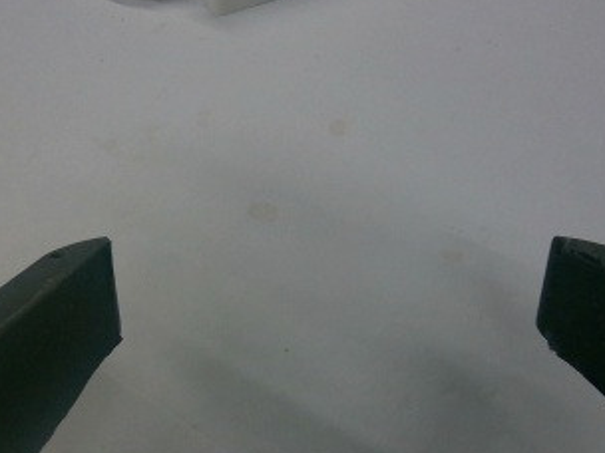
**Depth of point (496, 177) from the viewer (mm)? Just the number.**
145

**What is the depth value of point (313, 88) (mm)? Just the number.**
163

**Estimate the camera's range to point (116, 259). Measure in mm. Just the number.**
128

